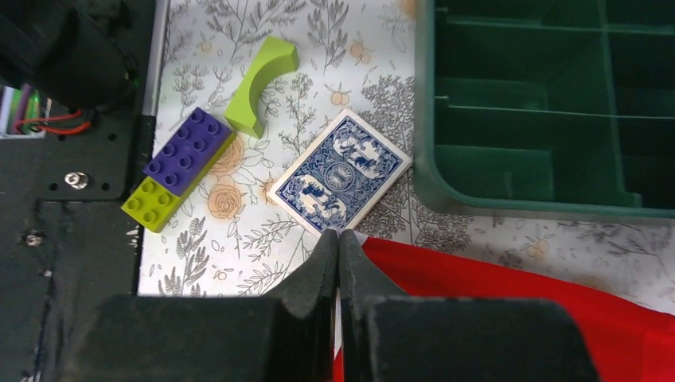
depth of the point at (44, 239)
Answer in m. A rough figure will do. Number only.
0.26
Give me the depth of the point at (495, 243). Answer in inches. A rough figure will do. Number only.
10
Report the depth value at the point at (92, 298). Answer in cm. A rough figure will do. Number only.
25
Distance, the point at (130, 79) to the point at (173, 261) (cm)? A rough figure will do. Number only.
15
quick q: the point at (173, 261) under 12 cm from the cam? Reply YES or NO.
NO
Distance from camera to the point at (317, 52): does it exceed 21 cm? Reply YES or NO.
YES
